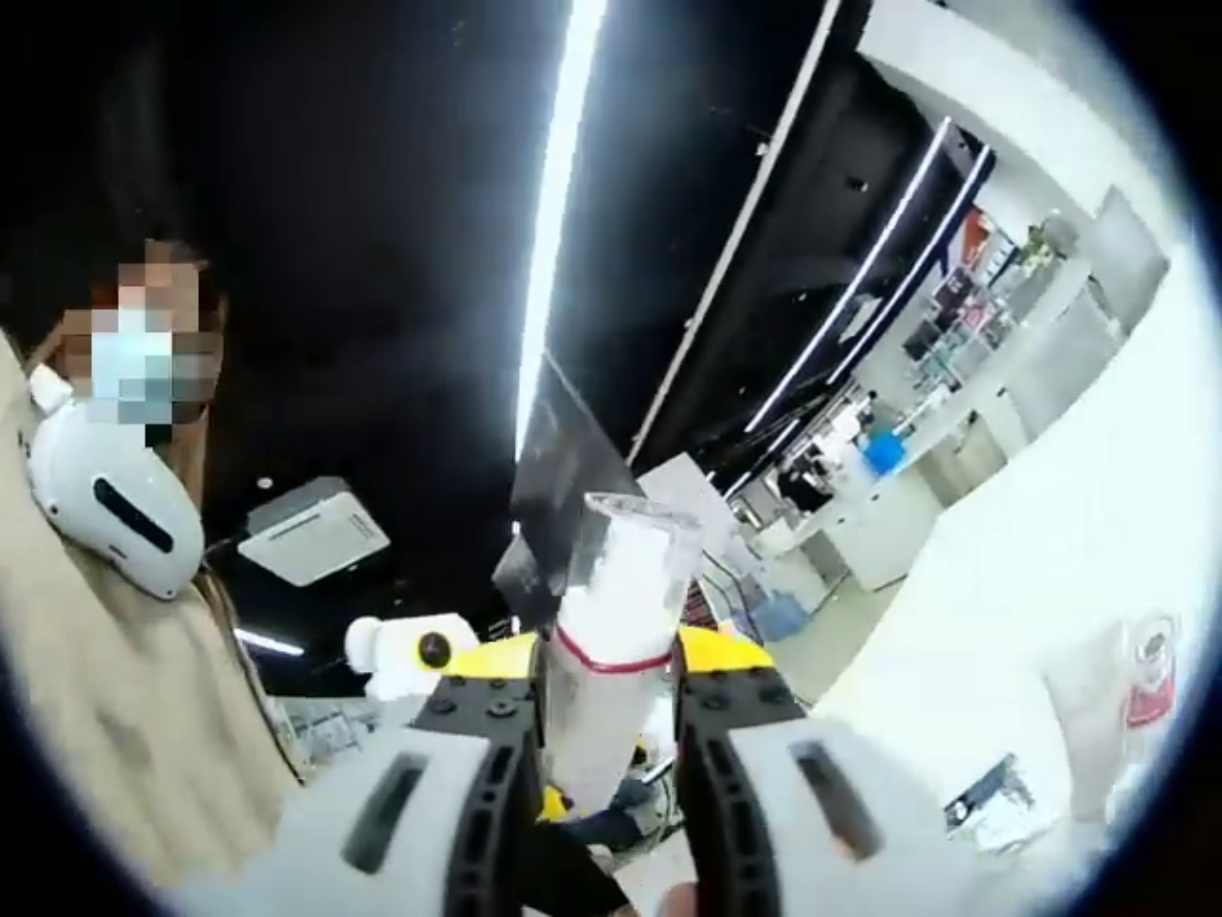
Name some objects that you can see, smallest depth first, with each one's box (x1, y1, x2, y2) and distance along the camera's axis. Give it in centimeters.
white robot head: [346, 613, 479, 701]; 18.5 cm
white ceiling air conditioner: [239, 478, 390, 586]; 210.7 cm
white cabinet: [825, 468, 943, 590]; 227.3 cm
white cabinet: [764, 550, 829, 615]; 333.2 cm
black monitor: [903, 321, 941, 363]; 355.9 cm
white ceiling air conditioner: [838, 294, 882, 344]; 440.4 cm

